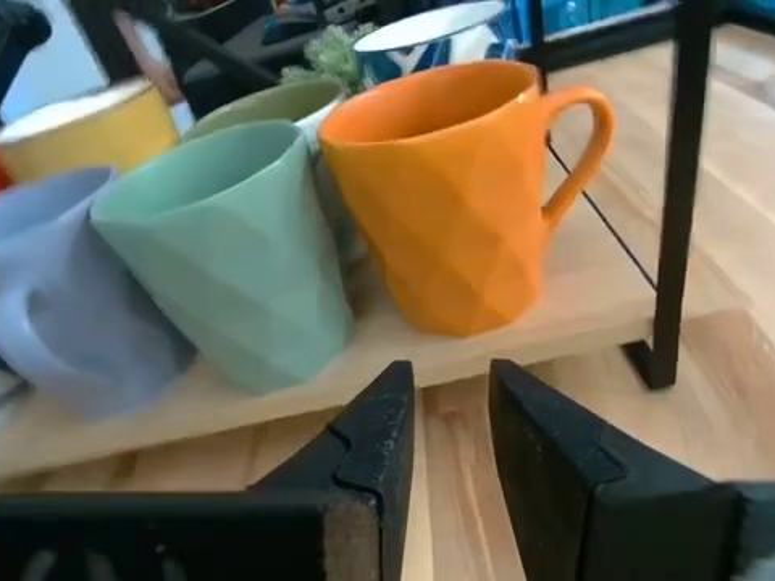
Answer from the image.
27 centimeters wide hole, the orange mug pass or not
Yep.
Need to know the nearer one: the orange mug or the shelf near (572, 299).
Should be the orange mug.
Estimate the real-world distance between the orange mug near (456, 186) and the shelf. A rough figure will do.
approx 9 centimeters
